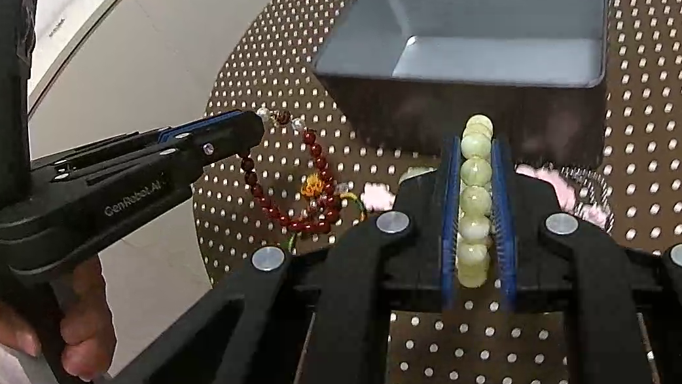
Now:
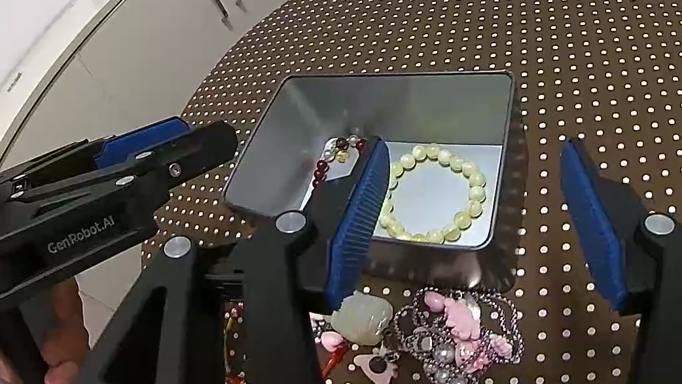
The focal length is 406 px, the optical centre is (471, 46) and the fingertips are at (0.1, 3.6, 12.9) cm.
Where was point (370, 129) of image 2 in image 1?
[455, 27]
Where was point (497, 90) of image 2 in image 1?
out of view
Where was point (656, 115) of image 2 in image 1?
out of view
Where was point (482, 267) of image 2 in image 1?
[577, 134]
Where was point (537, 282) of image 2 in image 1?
[624, 161]
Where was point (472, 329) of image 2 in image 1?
[566, 198]
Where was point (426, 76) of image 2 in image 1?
out of view
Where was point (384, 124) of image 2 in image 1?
[471, 19]
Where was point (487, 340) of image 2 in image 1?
[580, 212]
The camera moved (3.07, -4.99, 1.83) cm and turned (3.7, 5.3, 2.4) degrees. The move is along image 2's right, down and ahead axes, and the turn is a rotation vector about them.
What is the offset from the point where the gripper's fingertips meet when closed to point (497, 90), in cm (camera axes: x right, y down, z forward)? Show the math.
Match in image 1: out of view, so can't triangulate
Estimated depth ≈ 20.6 cm
Right of the camera = (x − centre x) × depth / focal length = (497 − 471) × 20.6 / 406 = 1.3 cm
Down from the camera = (y − centre y) × depth / focal length = (90 − 46) × 20.6 / 406 = 2.2 cm
From the fingertips = (right, down, depth) − fingertips = (1.3, 2.2, 20.6) − (0.1, 3.6, 12.9) = (1.2, -1.4, 7.7) cm
Between the fingers? no
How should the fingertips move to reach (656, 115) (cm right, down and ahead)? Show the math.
Match in image 1: out of view, so can't triangulate
Estimated depth ≈ 23.5 cm
Right of the camera ≈ 11.7 cm
Down from the camera ≈ 4.3 cm
From the fingertips = (right, down, depth) − fingertips = (11.7, 4.3, 23.5) − (0.1, 3.6, 12.9) = (11.6, 0.7, 10.6) cm
Between the fingers? no
